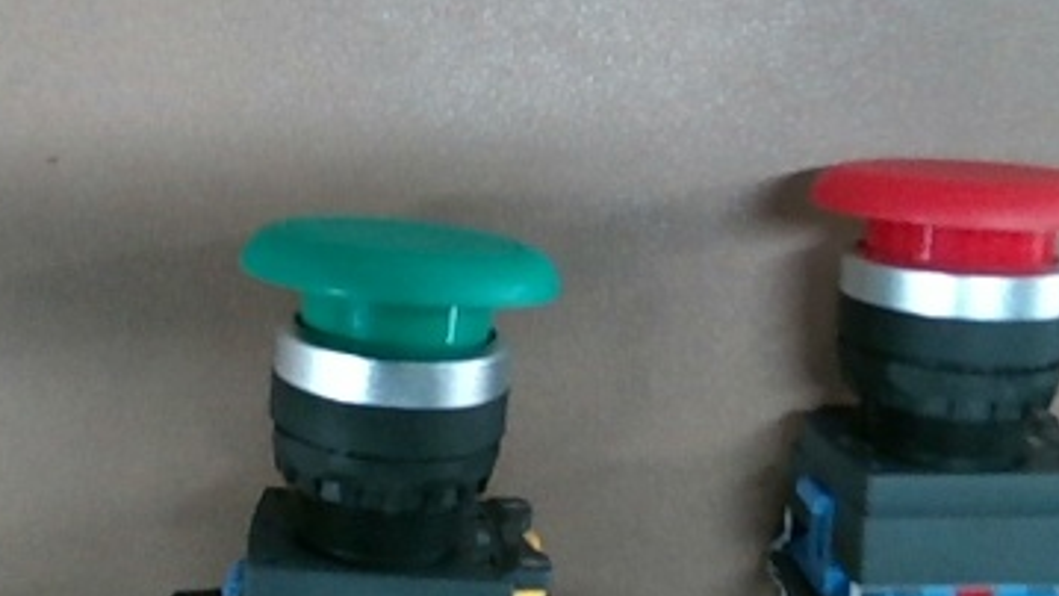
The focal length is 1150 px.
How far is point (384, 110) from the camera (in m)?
0.164
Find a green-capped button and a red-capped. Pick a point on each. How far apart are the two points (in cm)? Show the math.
Green-capped button: at (390, 287), depth: about 12.7 cm
Red-capped: at (963, 216), depth: about 13.7 cm
Offset across the image: about 6.9 cm
Depth offset = 13.7 - 12.7 = 1.0 cm
Total distance = sqrt(offset across the image^2 + depth offset^2) = sqrt(6.9^2 + 1.0^2) = 7.0 cm
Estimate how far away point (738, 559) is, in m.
0.173
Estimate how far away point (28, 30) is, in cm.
16.1
